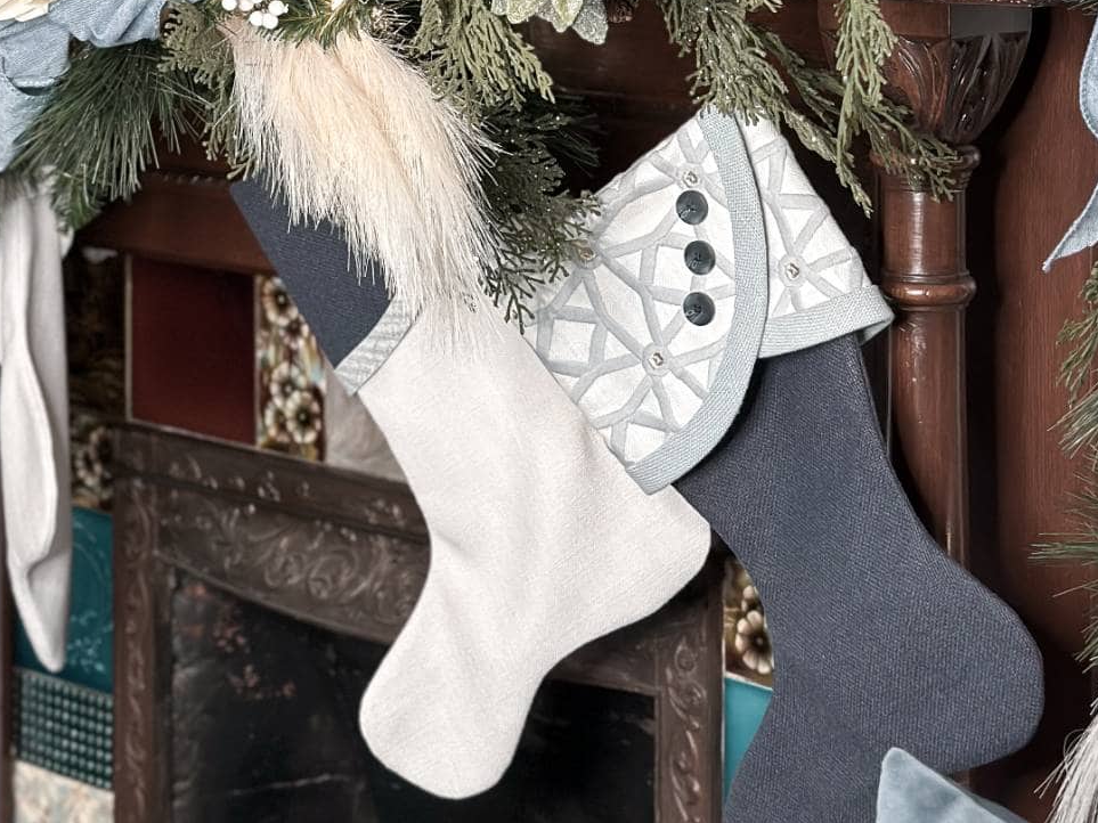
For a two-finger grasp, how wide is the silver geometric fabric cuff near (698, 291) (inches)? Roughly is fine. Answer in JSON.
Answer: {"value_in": 10}
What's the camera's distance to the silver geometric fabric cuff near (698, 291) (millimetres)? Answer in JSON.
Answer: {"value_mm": 2416}
